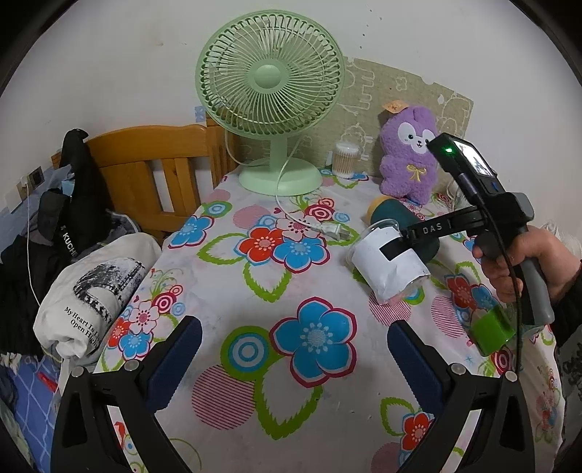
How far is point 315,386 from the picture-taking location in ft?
0.557

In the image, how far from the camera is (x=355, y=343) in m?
0.202

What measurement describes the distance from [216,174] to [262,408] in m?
0.519

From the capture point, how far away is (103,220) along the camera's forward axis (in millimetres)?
570

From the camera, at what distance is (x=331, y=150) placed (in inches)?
19.32

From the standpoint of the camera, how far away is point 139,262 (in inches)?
16.52

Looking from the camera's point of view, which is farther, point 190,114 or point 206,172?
point 206,172

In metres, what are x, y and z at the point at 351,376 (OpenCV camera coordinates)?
(0.054, 0.112, 0.177)

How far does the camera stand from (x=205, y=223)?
32.8cm

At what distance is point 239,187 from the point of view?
0.420 m

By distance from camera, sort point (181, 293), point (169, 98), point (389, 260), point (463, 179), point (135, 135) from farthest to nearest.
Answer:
point (135, 135) > point (169, 98) > point (181, 293) > point (389, 260) > point (463, 179)

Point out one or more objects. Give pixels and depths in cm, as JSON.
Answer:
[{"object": "flowered tablecloth", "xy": [226, 291], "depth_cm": 24.0}, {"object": "green fan", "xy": [271, 91], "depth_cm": 24.2}]

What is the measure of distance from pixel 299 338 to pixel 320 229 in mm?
169

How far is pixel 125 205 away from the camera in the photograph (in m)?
0.634

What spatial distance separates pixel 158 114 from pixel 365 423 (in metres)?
0.750

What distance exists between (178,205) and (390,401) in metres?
0.700

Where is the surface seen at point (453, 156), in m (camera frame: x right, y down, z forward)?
(0.150, -0.091, 0.155)

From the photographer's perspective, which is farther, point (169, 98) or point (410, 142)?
point (169, 98)
